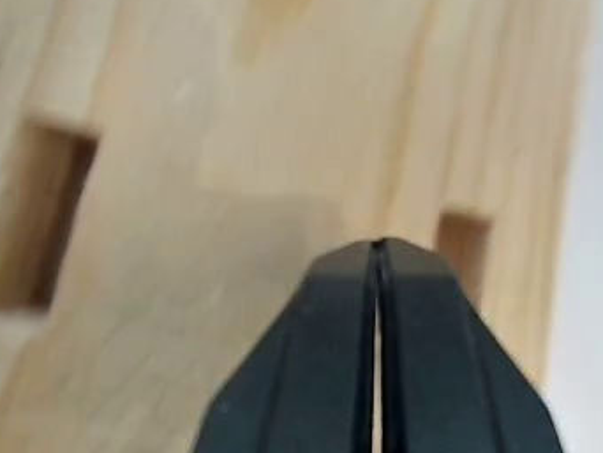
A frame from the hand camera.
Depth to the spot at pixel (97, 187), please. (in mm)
approximately 107 millimeters

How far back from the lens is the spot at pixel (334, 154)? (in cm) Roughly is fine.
approximately 11 centimeters

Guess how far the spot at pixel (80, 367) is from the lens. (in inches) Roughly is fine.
approximately 4 inches

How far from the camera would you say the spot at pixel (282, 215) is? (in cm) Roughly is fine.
approximately 11 centimeters

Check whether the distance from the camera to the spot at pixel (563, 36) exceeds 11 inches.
no

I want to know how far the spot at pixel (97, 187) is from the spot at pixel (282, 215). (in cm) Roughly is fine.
approximately 4 centimeters

